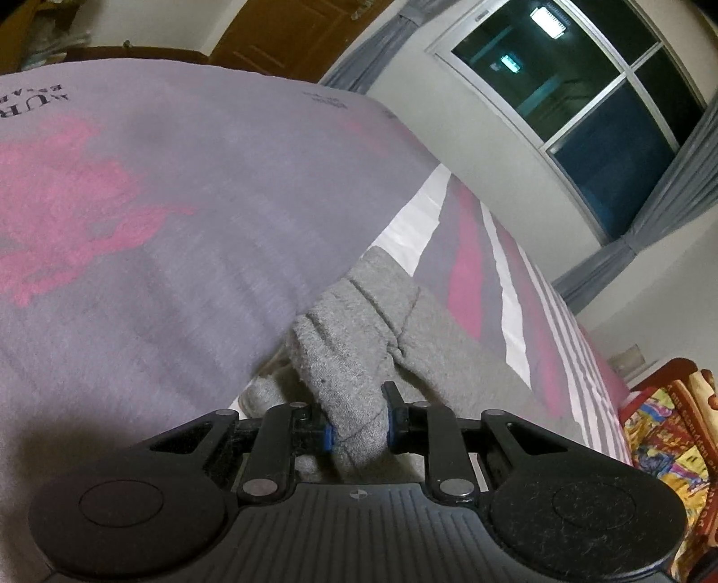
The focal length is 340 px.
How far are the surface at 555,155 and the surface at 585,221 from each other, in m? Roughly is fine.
about 0.43m
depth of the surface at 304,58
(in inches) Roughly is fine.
about 53in
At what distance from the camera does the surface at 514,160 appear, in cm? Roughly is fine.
about 152cm
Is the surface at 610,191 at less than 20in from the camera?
no
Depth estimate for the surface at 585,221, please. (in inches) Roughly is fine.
about 63in
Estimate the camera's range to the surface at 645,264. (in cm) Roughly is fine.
about 157cm
